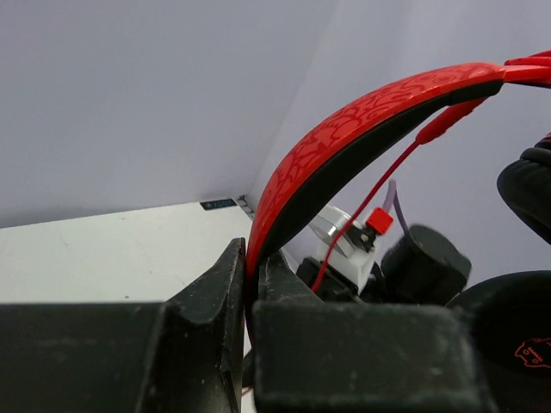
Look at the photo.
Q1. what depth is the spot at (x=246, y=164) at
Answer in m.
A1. 0.928 m.

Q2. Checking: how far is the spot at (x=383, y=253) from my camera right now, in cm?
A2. 74.3 cm.

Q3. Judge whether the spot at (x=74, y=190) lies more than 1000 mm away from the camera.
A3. Nope.

